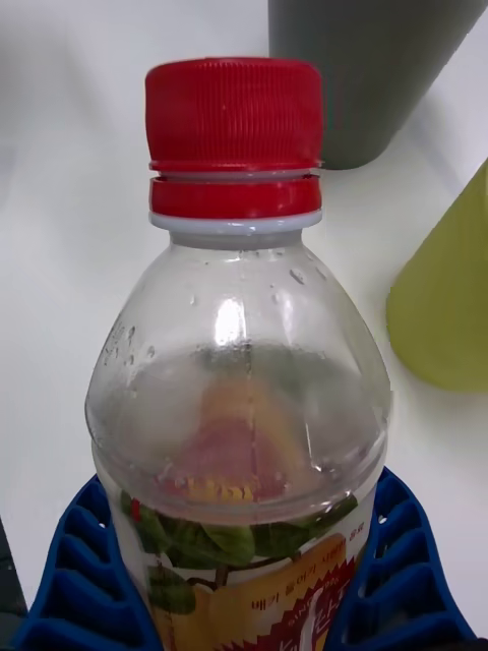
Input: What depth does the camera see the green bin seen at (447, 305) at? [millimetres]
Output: About 303 mm from the camera.
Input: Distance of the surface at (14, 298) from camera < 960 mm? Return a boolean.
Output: true
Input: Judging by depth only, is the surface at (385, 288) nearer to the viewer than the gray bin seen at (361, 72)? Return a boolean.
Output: false
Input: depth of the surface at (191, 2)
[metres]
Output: I'd say 0.53 m.
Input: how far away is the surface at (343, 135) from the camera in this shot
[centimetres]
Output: Depth: 41 cm.
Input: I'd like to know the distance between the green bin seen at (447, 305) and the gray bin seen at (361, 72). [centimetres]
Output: 20 cm or so.
